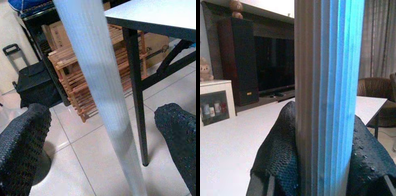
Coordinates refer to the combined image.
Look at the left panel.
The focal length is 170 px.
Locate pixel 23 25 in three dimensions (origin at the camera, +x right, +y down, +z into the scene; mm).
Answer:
(-459, -449, 981)

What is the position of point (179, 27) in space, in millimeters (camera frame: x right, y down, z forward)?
(117, -101, 234)

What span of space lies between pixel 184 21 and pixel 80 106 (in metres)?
0.955

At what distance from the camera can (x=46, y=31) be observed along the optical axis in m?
1.025

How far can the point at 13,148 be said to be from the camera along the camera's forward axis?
60mm

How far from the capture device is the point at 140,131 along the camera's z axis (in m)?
0.654

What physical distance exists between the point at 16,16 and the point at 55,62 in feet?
2.041

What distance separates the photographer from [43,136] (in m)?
0.090

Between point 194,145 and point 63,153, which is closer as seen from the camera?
point 194,145

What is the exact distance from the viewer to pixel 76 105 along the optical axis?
1035mm

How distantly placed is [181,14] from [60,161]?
915 millimetres

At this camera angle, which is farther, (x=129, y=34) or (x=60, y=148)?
(x=60, y=148)

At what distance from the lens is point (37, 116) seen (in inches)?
3.19

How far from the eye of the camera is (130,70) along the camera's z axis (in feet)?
1.684

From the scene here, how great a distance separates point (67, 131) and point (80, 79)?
35.9 cm

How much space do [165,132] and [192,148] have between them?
2.4 centimetres

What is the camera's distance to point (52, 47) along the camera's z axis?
43.09 inches

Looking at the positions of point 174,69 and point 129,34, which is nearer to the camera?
point 129,34

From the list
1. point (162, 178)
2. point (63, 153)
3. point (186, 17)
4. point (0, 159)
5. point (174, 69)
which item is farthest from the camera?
point (63, 153)

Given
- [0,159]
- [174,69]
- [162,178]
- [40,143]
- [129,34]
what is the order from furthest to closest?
[162,178]
[174,69]
[129,34]
[40,143]
[0,159]

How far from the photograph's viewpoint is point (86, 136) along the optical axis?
3.363ft

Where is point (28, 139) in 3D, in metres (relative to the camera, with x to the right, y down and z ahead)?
(-0.030, 0.018, 0.071)

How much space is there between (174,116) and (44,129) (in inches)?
2.73
